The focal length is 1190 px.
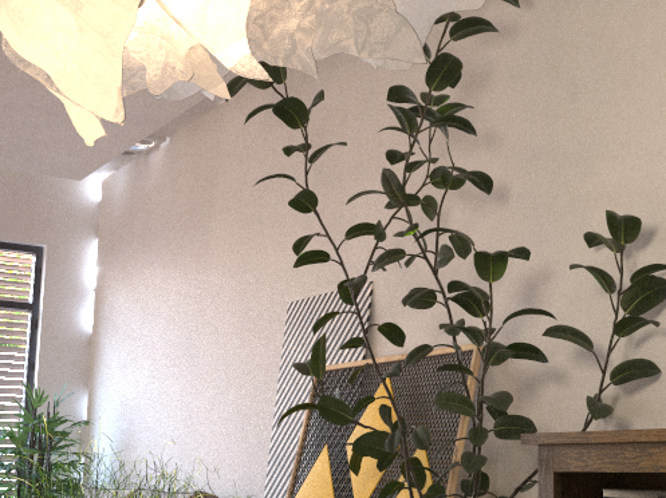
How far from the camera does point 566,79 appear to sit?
16.3 feet

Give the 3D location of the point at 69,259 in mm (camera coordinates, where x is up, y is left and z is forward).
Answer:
(-88, 2254, 10215)

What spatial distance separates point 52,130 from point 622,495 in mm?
5675

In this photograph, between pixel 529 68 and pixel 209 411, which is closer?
pixel 529 68

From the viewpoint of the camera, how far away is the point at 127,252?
9632 mm

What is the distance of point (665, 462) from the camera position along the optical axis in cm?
363

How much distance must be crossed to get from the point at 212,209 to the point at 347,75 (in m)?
1.89

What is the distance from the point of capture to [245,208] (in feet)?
25.2

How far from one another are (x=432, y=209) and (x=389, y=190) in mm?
192

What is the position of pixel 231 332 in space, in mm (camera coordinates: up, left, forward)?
(-541, 655, 7664)

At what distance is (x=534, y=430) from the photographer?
4.26m

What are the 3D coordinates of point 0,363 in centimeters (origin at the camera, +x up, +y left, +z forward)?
(-96, 277, 997)

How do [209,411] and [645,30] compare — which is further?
[209,411]

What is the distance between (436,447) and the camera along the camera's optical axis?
17.0 ft

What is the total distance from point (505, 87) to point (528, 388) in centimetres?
137

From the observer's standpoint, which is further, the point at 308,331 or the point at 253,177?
the point at 253,177

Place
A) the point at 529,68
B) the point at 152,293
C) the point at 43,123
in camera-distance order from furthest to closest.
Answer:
the point at 152,293
the point at 43,123
the point at 529,68

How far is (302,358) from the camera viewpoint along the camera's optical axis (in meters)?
6.66

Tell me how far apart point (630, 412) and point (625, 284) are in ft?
1.61

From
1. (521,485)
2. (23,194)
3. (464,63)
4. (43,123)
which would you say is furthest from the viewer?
(23,194)

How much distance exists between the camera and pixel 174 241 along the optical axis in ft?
28.7

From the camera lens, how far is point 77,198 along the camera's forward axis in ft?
33.9

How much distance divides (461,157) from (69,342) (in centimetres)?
548
